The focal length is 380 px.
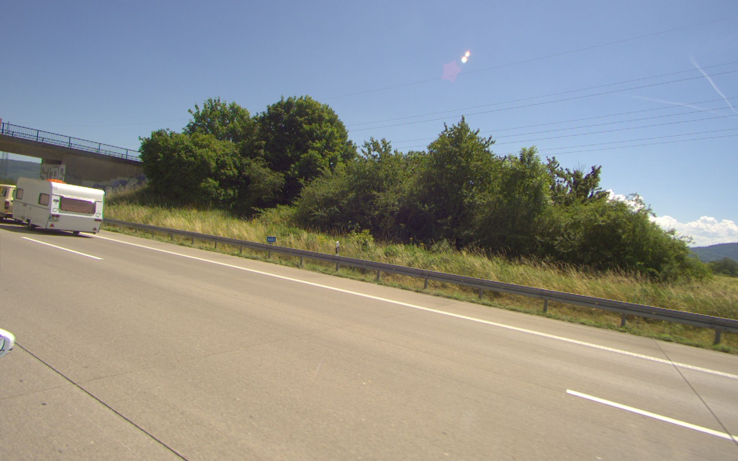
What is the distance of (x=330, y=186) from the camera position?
87.7 ft

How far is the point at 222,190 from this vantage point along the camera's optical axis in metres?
37.8

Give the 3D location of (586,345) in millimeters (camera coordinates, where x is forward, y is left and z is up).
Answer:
(7667, -4365, -2041)

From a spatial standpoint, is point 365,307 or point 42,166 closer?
point 365,307

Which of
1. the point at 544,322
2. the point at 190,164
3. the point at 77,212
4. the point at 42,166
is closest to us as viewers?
the point at 544,322

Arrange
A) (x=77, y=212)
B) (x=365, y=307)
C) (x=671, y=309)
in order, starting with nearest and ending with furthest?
(x=365, y=307) → (x=671, y=309) → (x=77, y=212)

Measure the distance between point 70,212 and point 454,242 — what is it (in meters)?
17.8

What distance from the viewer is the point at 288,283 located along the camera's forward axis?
11129mm

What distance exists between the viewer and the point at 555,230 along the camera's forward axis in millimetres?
19430

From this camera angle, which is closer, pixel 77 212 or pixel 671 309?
pixel 671 309

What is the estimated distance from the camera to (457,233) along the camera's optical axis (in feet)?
70.3

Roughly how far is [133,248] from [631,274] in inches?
842

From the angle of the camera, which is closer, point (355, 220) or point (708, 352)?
point (708, 352)

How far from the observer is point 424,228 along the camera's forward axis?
74.2 ft

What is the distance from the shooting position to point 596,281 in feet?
51.3

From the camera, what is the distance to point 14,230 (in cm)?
1662

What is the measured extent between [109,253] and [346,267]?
30.9ft

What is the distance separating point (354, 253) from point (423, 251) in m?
3.39

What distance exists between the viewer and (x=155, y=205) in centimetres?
3552

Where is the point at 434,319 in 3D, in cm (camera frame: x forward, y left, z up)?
(834, -140, -167)

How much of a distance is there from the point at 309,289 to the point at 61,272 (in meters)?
5.52

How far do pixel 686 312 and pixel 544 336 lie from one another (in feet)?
16.2

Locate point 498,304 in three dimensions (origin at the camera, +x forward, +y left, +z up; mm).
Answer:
(11972, -4025, -1934)
